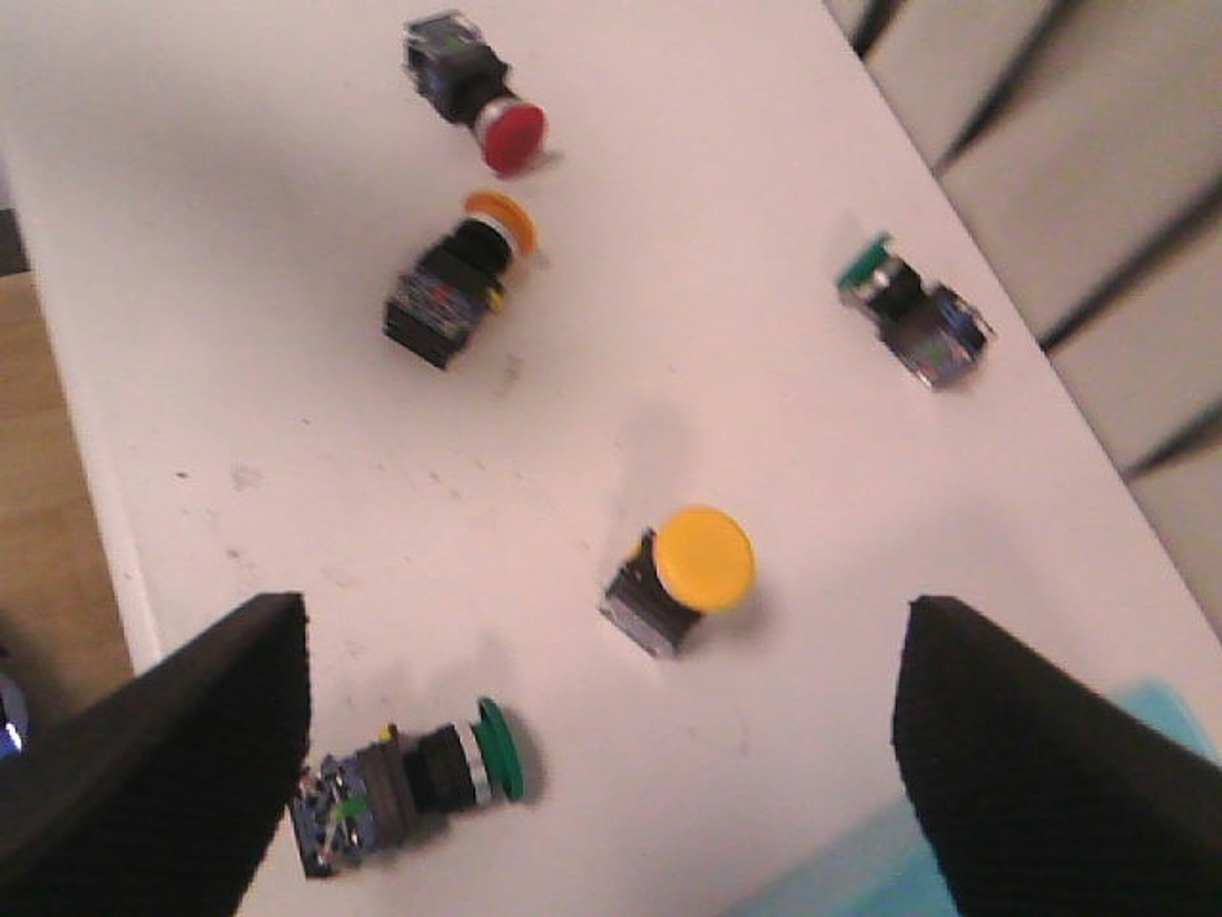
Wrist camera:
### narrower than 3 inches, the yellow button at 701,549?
Yes

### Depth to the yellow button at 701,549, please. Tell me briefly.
Somewhere near 13.3 inches.

